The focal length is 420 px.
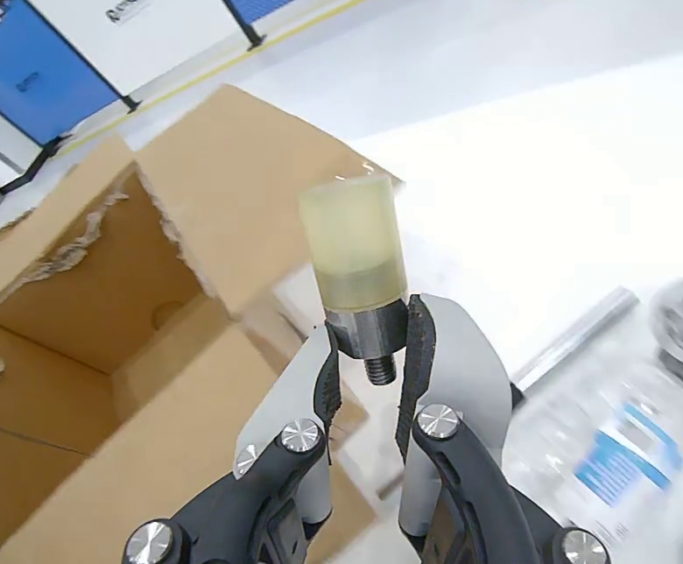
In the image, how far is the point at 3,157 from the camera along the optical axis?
4.02 metres

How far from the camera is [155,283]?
0.50m

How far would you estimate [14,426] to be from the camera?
377 mm

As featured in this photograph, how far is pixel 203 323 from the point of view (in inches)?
20.00

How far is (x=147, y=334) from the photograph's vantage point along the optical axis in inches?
21.05

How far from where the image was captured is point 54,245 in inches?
17.13

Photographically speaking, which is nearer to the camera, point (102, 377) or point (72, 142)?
point (102, 377)

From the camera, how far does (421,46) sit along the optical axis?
6.316 ft

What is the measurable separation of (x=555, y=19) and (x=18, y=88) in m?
4.22

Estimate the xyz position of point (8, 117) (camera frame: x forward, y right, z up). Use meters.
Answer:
(4.061, -3.019, 1.475)

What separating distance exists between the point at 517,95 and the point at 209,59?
2.57m

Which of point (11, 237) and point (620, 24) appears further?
point (620, 24)

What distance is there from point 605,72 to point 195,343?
1489 millimetres

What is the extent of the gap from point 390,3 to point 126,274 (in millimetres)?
2444

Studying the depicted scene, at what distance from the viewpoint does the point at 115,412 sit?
505mm

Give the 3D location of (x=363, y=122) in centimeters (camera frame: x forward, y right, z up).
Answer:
(181.0, 8.0, 66.2)

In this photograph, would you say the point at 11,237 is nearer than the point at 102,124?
Yes
